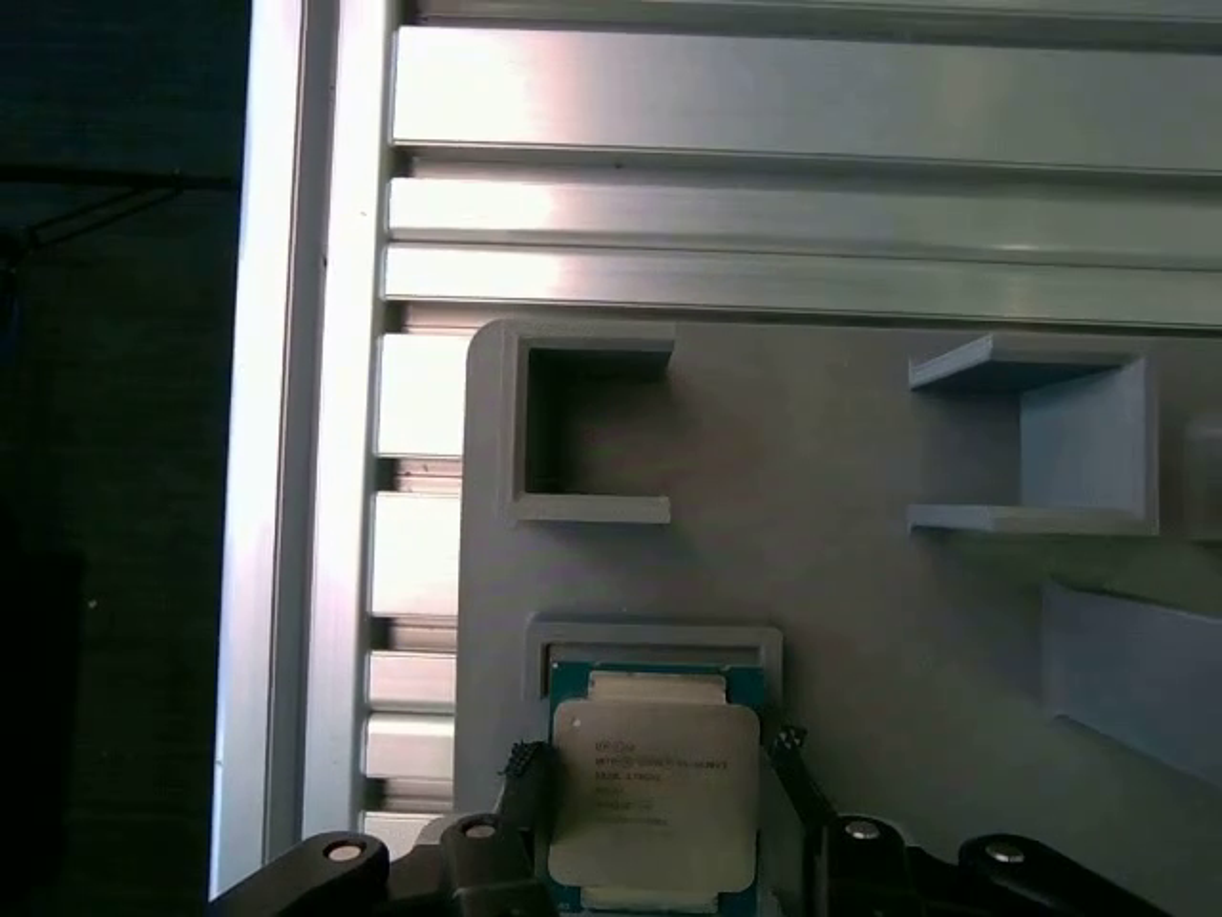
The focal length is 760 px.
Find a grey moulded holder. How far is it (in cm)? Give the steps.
Position in the image: (1089, 405)
Opposite edges: (1033, 348), (1033, 533)
Span in pixels = 533 − 348 = 185 px
Real span ≈ 3.6 cm
Depth = focal length × real span / span in pixels = 760 × 3.6 / 185 = 14.8 cm
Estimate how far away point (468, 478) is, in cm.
18.5
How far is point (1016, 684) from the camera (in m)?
0.182
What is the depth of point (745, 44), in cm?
19.3
